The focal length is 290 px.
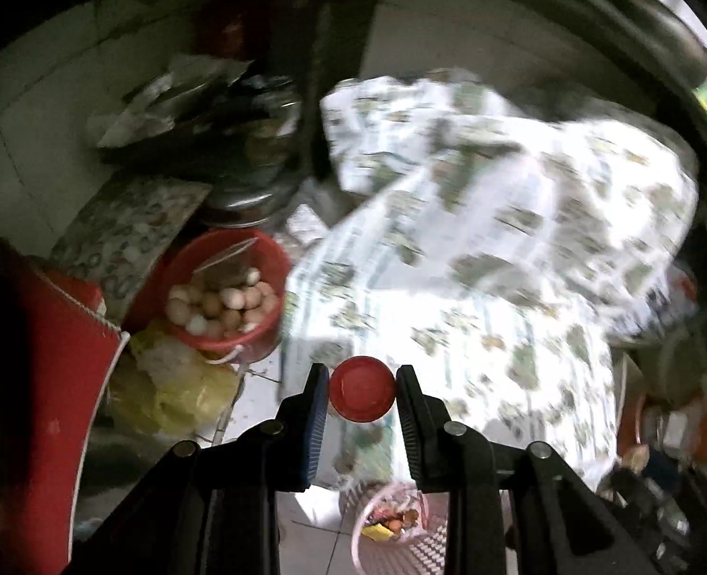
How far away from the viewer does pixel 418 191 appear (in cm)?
29.7

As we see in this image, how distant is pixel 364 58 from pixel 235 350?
0.685 meters

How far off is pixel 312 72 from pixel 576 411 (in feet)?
2.217

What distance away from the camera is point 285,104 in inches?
9.97

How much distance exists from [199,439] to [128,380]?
23.3 cm

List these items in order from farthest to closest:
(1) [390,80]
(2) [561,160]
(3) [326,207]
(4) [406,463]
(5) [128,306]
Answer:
(3) [326,207], (1) [390,80], (5) [128,306], (4) [406,463], (2) [561,160]

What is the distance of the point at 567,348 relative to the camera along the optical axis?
400mm

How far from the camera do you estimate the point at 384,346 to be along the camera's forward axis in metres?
0.355

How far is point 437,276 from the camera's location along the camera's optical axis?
343mm

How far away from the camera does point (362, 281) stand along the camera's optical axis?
0.380 m

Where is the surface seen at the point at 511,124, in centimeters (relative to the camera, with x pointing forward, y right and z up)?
(21.7, 14.9, 15.7)

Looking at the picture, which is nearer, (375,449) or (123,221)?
(375,449)

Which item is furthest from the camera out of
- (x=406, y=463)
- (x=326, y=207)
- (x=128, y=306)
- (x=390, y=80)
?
(x=326, y=207)

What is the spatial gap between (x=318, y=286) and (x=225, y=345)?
18.3cm

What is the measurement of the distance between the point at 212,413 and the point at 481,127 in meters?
0.588

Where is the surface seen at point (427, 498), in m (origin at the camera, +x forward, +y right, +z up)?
(0.516, 0.166, -0.474)

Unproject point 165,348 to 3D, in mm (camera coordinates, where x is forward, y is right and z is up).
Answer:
(430, -332, -105)

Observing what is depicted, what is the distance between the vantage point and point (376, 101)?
0.380m

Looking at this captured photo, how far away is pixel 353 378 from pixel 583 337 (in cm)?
52.8

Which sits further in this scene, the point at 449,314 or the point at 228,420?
the point at 228,420

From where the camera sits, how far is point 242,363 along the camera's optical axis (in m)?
0.599

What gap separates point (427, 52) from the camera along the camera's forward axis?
0.490 m

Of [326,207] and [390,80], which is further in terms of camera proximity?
[326,207]
